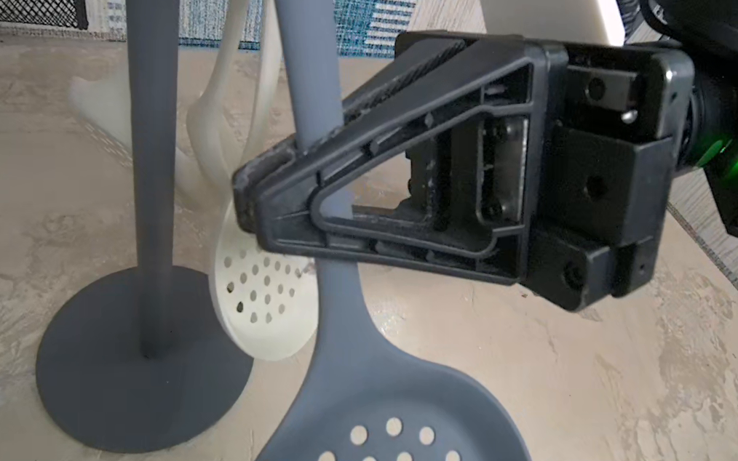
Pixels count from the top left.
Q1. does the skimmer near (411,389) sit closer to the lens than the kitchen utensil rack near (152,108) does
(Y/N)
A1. Y

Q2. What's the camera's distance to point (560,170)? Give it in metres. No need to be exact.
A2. 0.13 metres

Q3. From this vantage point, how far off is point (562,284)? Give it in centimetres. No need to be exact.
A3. 13 centimetres

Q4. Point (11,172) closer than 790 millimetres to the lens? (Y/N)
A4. Y

